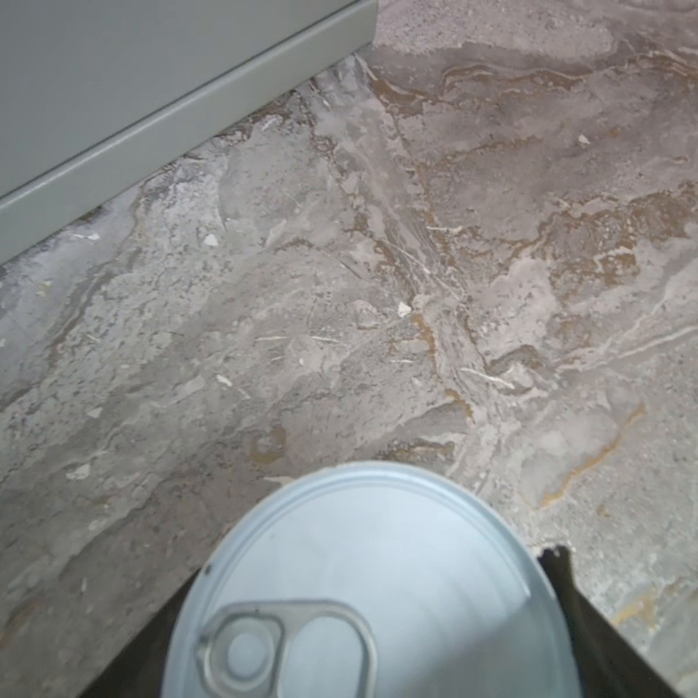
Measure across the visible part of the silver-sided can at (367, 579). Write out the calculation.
Actual span: about 6.8 cm
Edges: (196, 579), (546, 579)
Apparent span = 546 - 196 = 350 px
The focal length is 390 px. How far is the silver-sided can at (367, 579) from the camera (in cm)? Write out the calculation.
Depth = focal length * actual span / apparent span = 390 * 6.8 / 350 = 7.6 cm
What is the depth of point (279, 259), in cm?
16.7
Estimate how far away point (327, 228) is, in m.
0.175
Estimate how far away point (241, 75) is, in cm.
17.2
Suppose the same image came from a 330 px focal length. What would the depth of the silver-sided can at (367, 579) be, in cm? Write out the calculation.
Depth = focal length * actual span / apparent span = 330 * 6.8 / 350 = 6.4 cm
